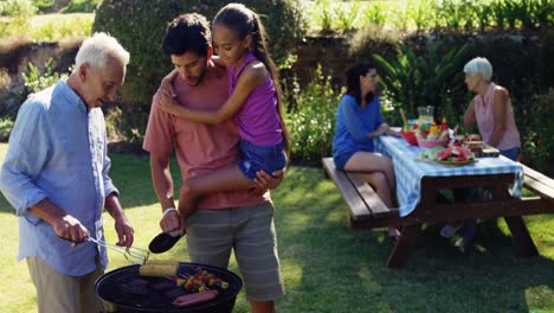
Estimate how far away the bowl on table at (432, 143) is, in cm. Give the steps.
Edges: (417, 141), (448, 142)
Physical size ≈ 25.1 cm
Apparent size = √((448 - 417)² + (142 - 141)²) = 31 px
Focal length ≈ 830 px
Distance = focal length × physical size / apparent size = 830 × 25.1 / 31 = 672.0 cm
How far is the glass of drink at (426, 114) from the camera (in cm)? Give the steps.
Edges: (429, 105), (429, 123)
Physical size ≈ 15.6 cm
Apparent size = 123 - 105 = 18 px
Distance = focal length × physical size / apparent size = 830 × 15.6 / 18 = 719.3 cm
